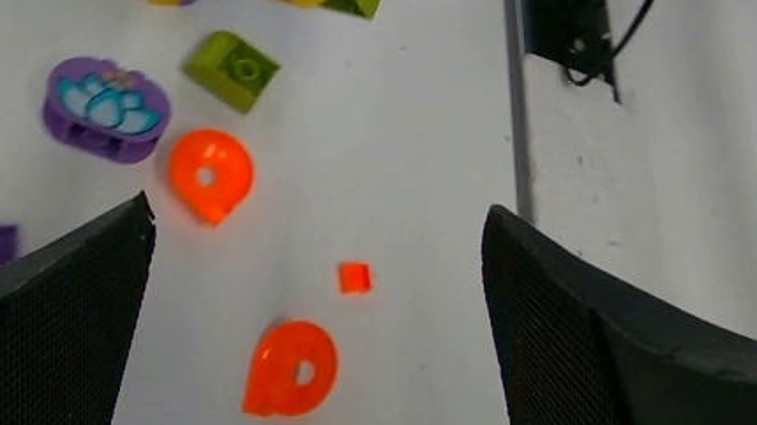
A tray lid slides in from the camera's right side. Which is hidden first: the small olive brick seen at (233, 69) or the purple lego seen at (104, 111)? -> The small olive brick.
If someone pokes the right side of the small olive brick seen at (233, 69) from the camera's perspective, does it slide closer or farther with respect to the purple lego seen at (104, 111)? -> Closer.
